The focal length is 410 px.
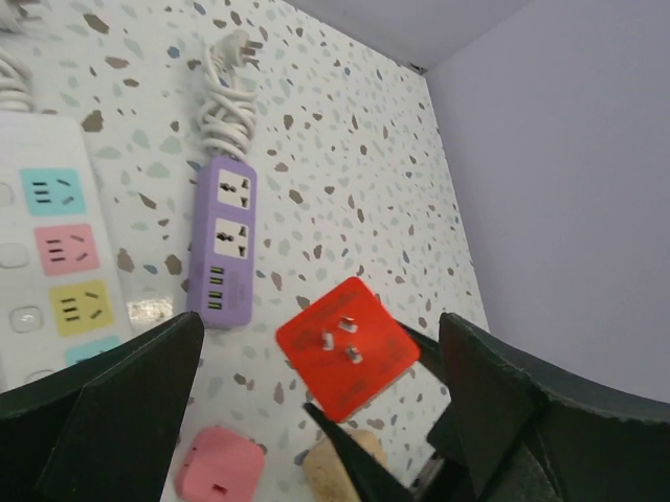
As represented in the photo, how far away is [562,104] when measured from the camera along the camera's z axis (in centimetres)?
69.2

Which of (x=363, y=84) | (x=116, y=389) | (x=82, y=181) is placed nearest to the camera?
(x=116, y=389)

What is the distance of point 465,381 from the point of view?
117 millimetres

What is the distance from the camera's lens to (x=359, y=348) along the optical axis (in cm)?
22.0

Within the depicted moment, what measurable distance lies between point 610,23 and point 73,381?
83.9 centimetres

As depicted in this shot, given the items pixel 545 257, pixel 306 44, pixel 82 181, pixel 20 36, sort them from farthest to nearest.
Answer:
1. pixel 545 257
2. pixel 306 44
3. pixel 20 36
4. pixel 82 181

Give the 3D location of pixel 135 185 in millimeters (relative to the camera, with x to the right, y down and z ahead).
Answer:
(-181, -61, 357)

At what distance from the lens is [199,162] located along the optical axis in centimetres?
40.9

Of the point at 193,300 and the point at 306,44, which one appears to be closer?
the point at 193,300

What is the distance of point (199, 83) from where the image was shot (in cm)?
43.3

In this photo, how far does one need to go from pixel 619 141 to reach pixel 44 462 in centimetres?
77.7

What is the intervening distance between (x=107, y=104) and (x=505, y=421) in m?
0.400

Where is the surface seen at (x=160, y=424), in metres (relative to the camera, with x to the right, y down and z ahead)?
(-0.051, 0.048, 0.114)

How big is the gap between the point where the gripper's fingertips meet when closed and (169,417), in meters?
0.057

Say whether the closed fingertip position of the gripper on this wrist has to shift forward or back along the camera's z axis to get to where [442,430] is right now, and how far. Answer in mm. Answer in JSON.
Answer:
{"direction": "forward", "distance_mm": 111}

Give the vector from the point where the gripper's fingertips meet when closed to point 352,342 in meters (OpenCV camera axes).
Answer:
(0.014, 0.023, 0.073)

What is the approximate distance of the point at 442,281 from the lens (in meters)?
0.671

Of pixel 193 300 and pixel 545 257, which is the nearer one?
pixel 193 300

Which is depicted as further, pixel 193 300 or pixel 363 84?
pixel 363 84

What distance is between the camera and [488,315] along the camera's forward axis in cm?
77.5

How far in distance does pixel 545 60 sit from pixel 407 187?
34.3cm

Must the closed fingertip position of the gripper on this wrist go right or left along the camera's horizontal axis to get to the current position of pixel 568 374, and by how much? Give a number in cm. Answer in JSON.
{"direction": "right", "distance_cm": 5.8}

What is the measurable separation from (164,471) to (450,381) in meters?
0.091

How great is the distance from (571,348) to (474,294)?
0.178m

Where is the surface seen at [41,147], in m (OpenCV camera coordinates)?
(-0.211, -0.075, 0.284)

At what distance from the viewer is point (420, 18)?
0.712 m

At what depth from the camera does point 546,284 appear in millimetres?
706
